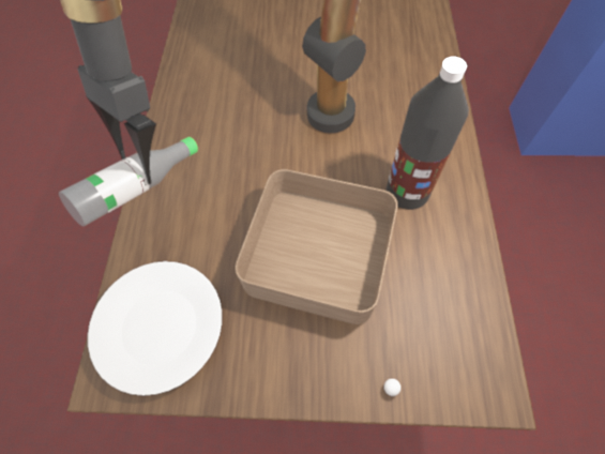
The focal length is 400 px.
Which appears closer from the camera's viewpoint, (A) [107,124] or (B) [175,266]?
(A) [107,124]

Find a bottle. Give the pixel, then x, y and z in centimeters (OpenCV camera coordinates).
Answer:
[121,182], at (-28.0, -6.8, 62.4)

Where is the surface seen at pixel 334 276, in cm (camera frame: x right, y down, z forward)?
(5.8, 9.2, 74.1)

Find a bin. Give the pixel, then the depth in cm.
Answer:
[318,245], 77.1 cm

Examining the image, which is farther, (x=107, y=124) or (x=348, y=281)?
(x=348, y=281)

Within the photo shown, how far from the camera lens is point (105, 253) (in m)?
1.54

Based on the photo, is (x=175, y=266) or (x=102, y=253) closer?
(x=175, y=266)

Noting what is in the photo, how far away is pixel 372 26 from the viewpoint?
1062 mm

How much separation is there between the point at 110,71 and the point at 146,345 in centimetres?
44.1

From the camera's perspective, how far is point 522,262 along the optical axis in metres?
1.48

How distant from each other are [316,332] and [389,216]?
262 millimetres

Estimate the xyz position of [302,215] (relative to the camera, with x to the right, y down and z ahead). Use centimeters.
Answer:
(0.0, -2.2, 80.3)

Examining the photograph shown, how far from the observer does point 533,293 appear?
1.42m

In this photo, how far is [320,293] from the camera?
726 mm

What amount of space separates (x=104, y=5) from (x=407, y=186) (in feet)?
1.74

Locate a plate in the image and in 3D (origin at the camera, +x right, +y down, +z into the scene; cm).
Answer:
(154, 328), at (-26.0, 17.8, 70.5)

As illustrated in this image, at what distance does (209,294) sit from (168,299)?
7.9cm

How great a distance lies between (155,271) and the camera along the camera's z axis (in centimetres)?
74.0

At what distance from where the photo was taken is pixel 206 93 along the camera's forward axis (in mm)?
970

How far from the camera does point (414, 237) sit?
30.58 inches
